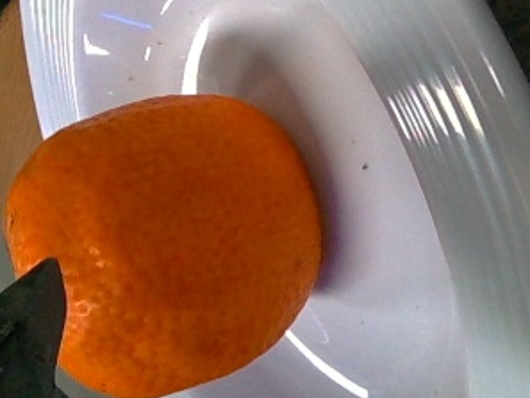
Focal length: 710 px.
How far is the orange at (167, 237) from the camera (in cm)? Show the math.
True span ~ 6.2 cm
Edge pixels: (119, 107), (220, 376)
Span in pixels = sqrt((220 - 119)**2 + (376 - 107)**2) = 287 px
Distance from the camera = focal length * true span / span in pixels = 710 * 6.2 / 287 = 15.3 cm
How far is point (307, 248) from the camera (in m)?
0.161
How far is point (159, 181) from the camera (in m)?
0.142
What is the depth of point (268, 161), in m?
0.158
